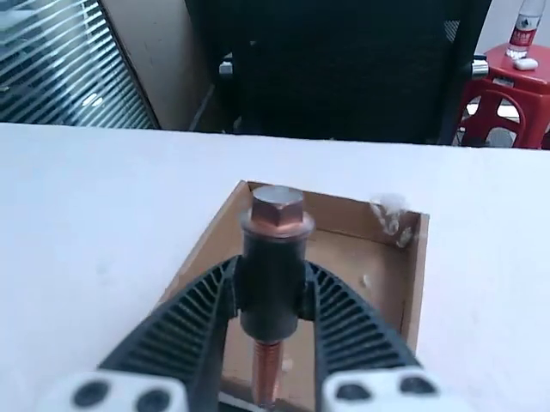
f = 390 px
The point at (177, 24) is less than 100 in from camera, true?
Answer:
Yes.
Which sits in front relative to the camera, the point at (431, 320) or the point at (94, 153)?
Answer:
point at (431, 320)
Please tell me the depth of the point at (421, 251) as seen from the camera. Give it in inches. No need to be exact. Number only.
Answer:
11
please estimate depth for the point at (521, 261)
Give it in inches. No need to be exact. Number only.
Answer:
12
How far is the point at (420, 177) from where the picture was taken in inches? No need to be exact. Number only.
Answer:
16
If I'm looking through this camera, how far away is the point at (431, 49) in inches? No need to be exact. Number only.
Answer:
25
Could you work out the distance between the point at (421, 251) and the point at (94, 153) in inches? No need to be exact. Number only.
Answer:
16
